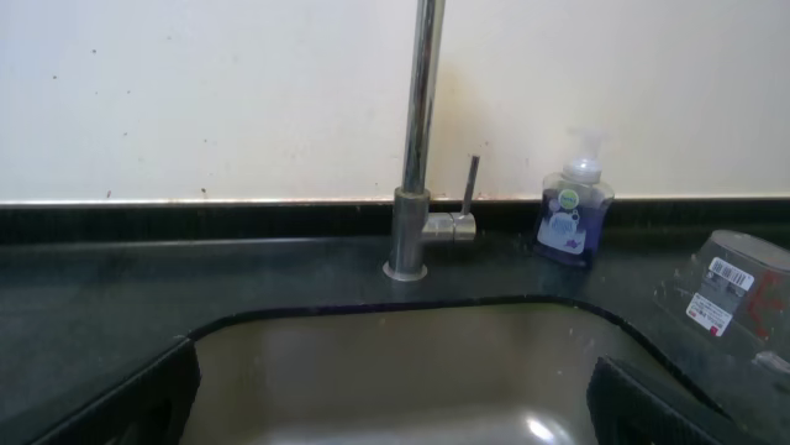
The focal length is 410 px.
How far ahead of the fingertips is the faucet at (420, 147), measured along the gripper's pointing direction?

12.4 inches

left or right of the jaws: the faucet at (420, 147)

right

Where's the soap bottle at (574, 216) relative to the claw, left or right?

right

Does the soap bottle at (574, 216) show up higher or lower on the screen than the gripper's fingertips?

higher

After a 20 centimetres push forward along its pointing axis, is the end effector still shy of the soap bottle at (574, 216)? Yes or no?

yes

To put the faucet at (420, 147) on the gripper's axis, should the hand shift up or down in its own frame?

down

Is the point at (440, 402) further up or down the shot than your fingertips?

down

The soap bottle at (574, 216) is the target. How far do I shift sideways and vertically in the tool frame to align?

8.1 inches right, then 5.6 inches down

